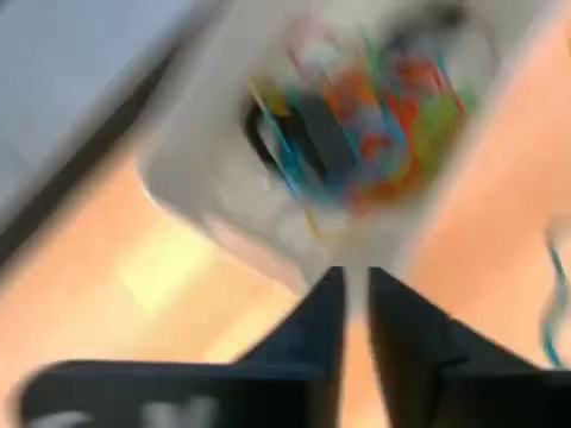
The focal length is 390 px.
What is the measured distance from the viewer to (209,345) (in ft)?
0.84

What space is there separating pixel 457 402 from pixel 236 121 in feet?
0.73

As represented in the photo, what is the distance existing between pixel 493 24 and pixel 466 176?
9.8 centimetres

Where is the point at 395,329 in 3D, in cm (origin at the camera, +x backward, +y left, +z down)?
(-7.5, -2.2, 2.3)

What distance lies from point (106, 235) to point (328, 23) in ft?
0.69

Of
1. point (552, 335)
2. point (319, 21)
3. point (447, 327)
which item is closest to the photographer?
point (447, 327)

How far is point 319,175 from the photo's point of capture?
9.16 inches

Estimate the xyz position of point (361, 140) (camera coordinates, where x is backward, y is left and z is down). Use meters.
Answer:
(-0.222, -0.044, -0.042)

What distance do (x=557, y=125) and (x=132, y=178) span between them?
28.0cm

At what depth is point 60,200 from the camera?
284mm

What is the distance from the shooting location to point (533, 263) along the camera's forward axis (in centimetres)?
22.4

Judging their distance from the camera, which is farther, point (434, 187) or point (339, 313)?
point (434, 187)

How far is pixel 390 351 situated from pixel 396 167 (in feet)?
0.52

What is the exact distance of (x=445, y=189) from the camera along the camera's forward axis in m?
0.24

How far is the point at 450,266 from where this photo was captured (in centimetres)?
23.2

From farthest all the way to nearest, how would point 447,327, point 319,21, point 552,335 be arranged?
point 319,21 > point 552,335 > point 447,327

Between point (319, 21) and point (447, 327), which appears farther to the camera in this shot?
point (319, 21)

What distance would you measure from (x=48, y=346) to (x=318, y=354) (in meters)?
0.29

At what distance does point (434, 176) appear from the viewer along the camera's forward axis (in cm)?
23.3

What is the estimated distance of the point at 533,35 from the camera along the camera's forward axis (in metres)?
0.23

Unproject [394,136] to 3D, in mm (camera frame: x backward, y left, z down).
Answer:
(-221, -63, -45)

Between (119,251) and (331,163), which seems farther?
(119,251)

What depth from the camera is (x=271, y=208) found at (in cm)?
25.3
